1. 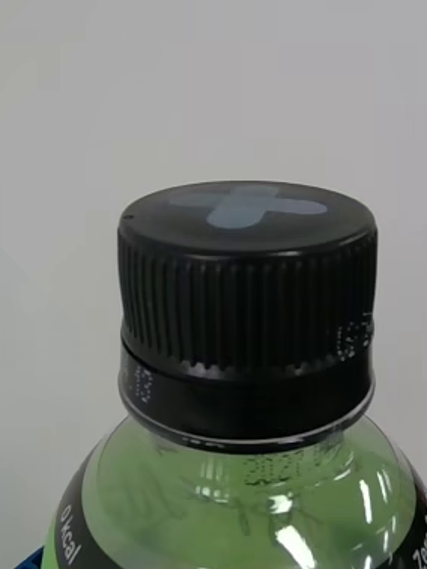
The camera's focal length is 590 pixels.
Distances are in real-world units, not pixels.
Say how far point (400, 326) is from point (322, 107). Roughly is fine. about 13 cm
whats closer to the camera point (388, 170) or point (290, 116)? point (290, 116)
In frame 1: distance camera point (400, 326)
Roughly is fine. about 32 cm
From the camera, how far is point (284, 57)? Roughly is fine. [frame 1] about 23 cm
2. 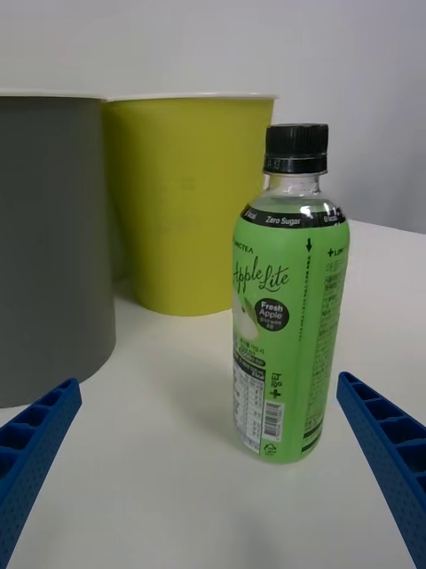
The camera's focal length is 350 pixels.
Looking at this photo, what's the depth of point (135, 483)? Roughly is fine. about 22 cm
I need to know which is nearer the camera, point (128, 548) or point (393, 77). point (128, 548)
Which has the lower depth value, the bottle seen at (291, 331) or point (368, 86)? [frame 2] the bottle seen at (291, 331)
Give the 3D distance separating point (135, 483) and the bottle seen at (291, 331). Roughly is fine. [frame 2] about 14 cm
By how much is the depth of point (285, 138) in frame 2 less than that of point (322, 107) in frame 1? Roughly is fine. 9 cm
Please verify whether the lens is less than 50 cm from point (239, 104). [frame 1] yes
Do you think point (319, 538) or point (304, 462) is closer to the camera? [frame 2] point (319, 538)
